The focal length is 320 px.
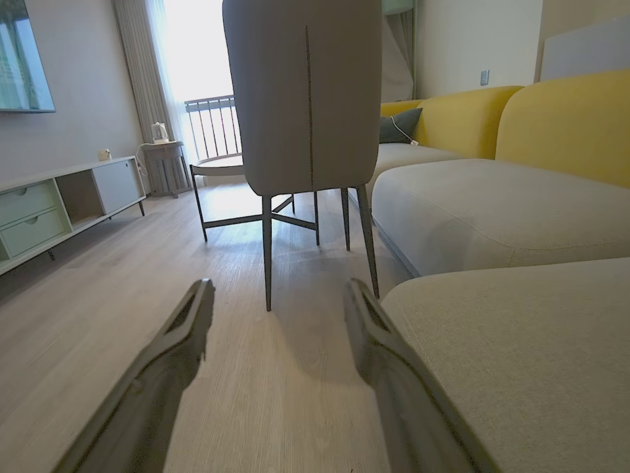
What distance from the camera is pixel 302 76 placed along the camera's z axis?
0.818 meters

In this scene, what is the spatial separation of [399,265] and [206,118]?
3.198 metres

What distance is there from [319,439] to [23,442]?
697 mm

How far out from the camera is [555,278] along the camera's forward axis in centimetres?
48.9

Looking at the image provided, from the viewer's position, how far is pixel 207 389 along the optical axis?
79.8cm

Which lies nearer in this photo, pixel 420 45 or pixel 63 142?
pixel 63 142

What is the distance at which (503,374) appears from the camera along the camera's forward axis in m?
0.336

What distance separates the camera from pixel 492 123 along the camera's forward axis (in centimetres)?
173.4

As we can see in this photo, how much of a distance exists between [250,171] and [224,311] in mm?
512

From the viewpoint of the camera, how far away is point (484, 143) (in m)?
1.771

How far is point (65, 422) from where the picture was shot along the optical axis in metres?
0.713

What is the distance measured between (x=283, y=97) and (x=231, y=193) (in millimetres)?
2412

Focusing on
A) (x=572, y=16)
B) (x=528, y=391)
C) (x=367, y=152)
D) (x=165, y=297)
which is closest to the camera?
(x=528, y=391)

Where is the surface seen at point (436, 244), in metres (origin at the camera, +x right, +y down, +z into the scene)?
(0.327, 0.022, 0.920)

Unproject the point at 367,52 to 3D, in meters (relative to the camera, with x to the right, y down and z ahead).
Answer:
(0.133, -0.466, 0.830)

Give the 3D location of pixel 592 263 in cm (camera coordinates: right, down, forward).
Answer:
(42.6, 4.1, 53.6)

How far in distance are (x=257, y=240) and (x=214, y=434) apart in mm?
1210

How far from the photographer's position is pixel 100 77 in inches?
110.64

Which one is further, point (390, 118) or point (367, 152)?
point (390, 118)

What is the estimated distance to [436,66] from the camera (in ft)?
10.109

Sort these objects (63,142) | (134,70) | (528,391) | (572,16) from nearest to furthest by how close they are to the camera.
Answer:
(528,391) → (572,16) → (63,142) → (134,70)

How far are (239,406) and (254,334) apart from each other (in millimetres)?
273

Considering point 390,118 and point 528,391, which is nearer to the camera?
point 528,391
